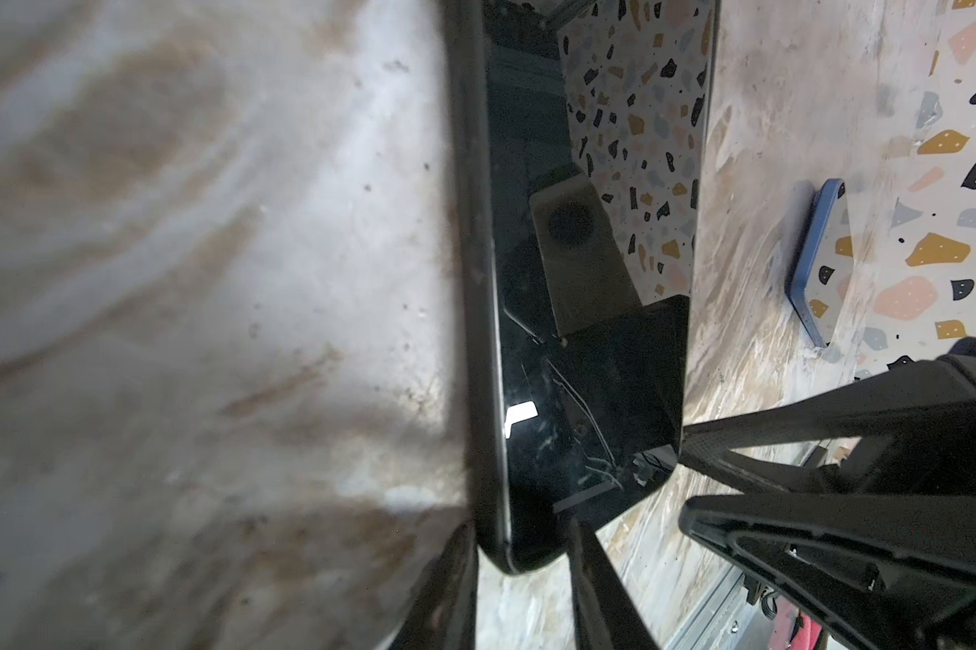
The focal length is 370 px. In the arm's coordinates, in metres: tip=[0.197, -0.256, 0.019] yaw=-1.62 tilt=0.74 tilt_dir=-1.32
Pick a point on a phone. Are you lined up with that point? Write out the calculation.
Phone: pixel (577, 72)
Going straight down, the gripper lands at: (520, 550)
Gap right in the image ≈ 0.019 m
Gap up in the image ≈ 0.104 m
Image right, in the arm's axes = (cos(yaw), sin(yaw)) = (cos(-1.62), sin(-1.62)) = (-0.049, -0.999)
Image up, in the arm's axes = (-sin(yaw), cos(yaw)) = (0.999, -0.049)
Move = gap right × image right + gap up × image up = 0.019 × (-0.049, -0.999) + 0.104 × (0.999, -0.049) = (0.103, -0.024) m
Goal = tip + move = (0.197, -0.256) + (0.103, -0.024) = (0.300, -0.280) m
Length of the move = √(0.103² + (-0.024)²) = 0.106 m
Lined up (within 0.02 m)? 0.106 ≥ 0.02, so no
